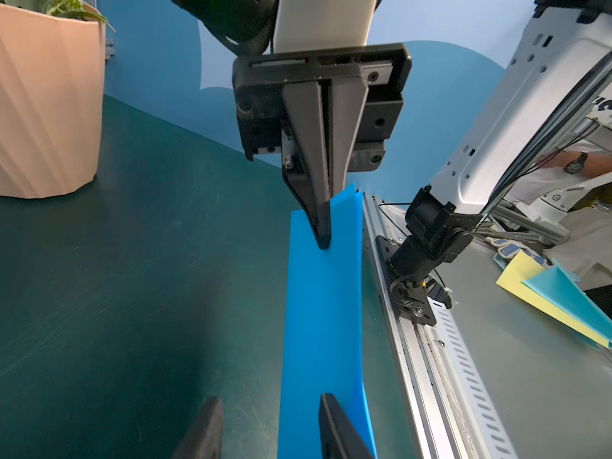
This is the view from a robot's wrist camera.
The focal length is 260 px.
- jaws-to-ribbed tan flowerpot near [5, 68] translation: left 8.8 inches / up 4.5 inches / forward 7.6 inches
